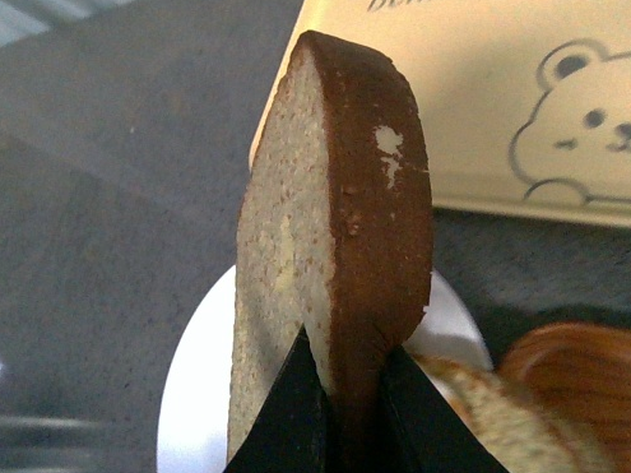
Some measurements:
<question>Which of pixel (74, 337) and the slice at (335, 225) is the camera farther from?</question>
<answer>Pixel (74, 337)</answer>
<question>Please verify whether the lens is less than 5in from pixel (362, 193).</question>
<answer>Yep</answer>
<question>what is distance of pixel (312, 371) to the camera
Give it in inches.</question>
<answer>Approx. 3.1in</answer>
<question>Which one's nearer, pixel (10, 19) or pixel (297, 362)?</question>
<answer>Pixel (297, 362)</answer>
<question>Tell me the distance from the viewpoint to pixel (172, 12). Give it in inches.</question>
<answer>Approx. 21.8in</answer>
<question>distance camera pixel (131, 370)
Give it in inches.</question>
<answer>Approx. 15.2in</answer>
